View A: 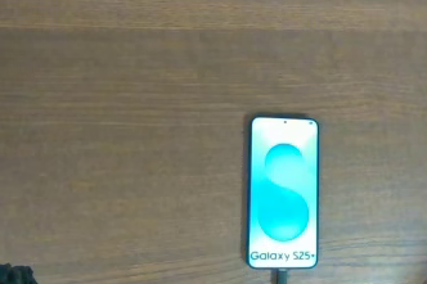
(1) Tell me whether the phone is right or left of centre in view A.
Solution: right
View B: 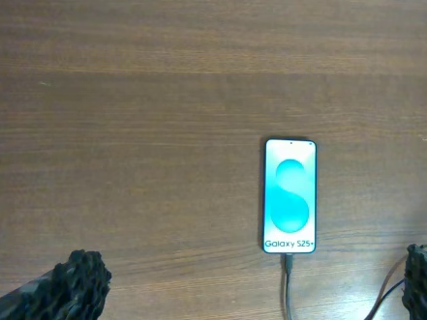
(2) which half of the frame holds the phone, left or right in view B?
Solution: right
